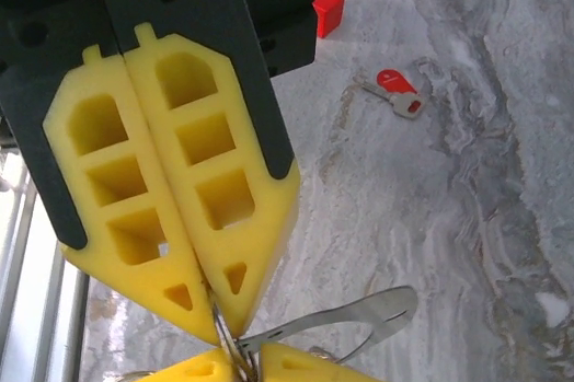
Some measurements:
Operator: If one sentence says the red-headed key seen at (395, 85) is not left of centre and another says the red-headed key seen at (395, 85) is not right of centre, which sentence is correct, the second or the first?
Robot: the first
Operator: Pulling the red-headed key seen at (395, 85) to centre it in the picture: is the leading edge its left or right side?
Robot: left
